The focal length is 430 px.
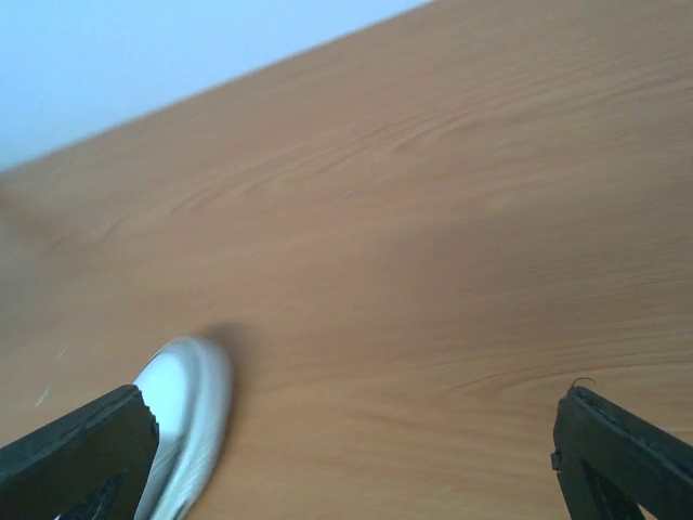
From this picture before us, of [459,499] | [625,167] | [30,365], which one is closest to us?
[459,499]

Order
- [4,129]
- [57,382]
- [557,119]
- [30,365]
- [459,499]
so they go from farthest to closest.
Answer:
1. [4,129]
2. [30,365]
3. [57,382]
4. [557,119]
5. [459,499]

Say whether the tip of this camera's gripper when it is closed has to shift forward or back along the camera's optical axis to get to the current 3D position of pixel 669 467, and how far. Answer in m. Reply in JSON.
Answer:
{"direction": "back", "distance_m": 0.036}

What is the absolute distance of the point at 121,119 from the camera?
0.597 metres

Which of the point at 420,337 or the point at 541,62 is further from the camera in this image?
the point at 541,62

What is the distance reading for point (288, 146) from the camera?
1.313ft

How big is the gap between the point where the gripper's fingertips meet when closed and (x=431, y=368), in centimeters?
15.6

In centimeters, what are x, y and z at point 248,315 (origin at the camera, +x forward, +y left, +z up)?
(31.8, 7.4, -4.2)

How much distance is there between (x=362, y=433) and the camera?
24.0 cm

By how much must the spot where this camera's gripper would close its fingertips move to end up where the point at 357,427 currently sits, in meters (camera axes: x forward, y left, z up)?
(0.148, -0.005, -0.063)

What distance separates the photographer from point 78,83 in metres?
0.549

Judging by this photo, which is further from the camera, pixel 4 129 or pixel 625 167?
pixel 4 129

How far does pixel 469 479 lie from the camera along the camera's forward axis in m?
0.207

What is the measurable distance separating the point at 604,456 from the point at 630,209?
210 millimetres

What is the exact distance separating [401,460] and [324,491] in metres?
0.047

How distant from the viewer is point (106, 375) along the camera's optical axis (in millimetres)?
351

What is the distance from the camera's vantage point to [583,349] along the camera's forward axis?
0.214 metres

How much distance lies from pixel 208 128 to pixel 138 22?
0.138 m

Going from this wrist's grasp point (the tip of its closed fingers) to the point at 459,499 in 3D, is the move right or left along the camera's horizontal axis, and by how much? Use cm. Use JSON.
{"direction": "right", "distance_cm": 5.4}

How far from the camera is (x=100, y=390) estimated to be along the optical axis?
1.132 ft

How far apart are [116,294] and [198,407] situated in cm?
20.4

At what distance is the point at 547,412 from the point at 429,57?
1.015ft

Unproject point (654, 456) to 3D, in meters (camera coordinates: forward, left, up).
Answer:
(0.062, -0.046, -0.029)

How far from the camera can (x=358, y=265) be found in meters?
0.298

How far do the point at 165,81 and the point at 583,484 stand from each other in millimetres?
597

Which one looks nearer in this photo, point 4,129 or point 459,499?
point 459,499

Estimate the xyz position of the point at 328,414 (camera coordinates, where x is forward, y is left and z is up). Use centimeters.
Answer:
(25.4, 1.1, -9.3)
